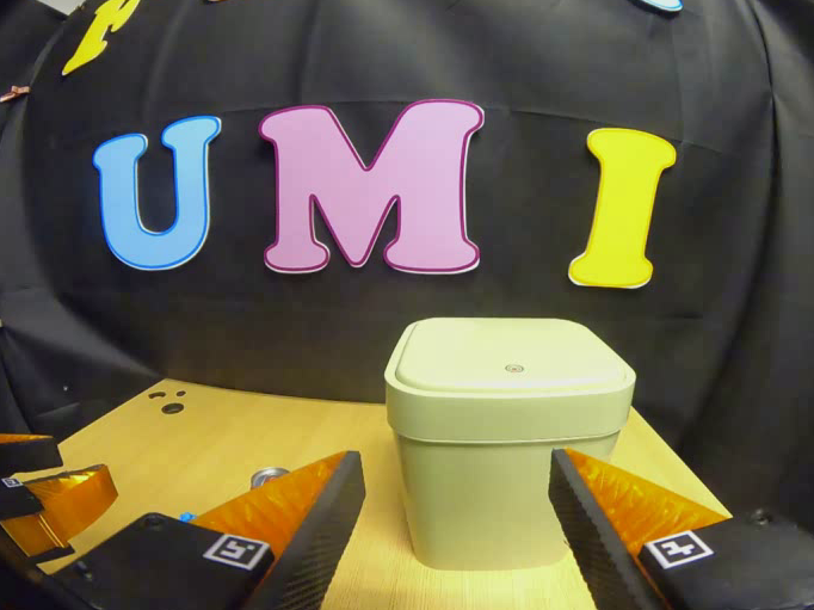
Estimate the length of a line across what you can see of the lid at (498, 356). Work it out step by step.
Physical span ≈ 19.2 cm
Opposite edges: (400, 355), (620, 358)
Span in the image = sqrt((620 - 400)^2 + (358 - 355)^2) = 220 px
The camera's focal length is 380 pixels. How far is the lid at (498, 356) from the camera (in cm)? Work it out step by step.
Distance = focal length * physical span / span in the image = 380 * 19.2 / 220 = 33.2 cm
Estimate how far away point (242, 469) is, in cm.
49.7
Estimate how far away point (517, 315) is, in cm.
64.3
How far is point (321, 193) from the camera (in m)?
0.55
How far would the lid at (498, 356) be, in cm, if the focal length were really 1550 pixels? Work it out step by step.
Distance = focal length * physical span / span in the image = 1550 * 19.2 / 220 = 135.3 cm
